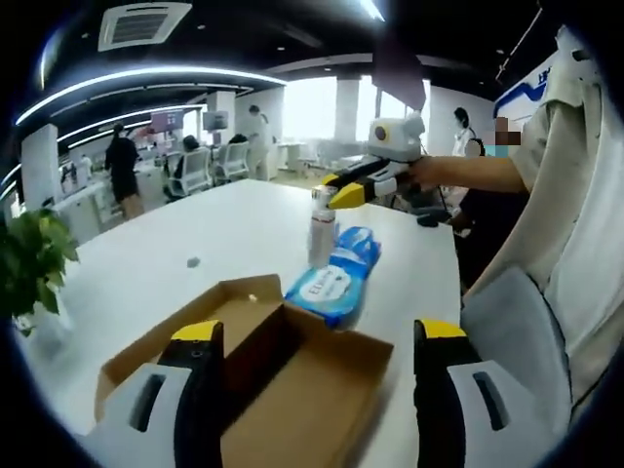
how far away is the spot at 255,137 from the camera in this shot
Give it in cm. Answer in a sentence. -> The depth at the spot at 255,137 is 335 centimetres.
Find the depth of the spot at 266,210. Give it in cm. Answer in a sentence. -> The camera is separated from the spot at 266,210 by 76 centimetres.
In terms of distance from the camera, does the spot at 216,113 exceed the spot at 281,139? -> Nope.
